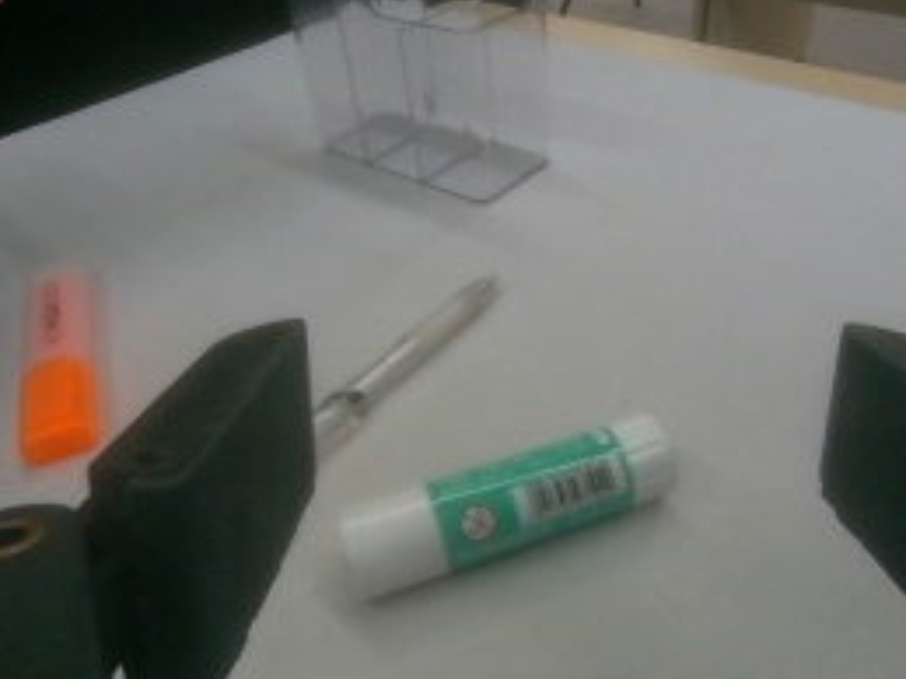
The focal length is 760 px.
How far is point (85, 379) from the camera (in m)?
0.280
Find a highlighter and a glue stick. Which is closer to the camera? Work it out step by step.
Highlighter: at (54, 425), depth: about 25.9 cm
Glue stick: at (491, 509), depth: about 20.9 cm
Compare the depths: 20.9 < 25.9
Answer: glue stick
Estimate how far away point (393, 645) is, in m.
0.202
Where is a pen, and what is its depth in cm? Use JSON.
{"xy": [355, 397], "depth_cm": 27.4}
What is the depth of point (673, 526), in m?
0.226
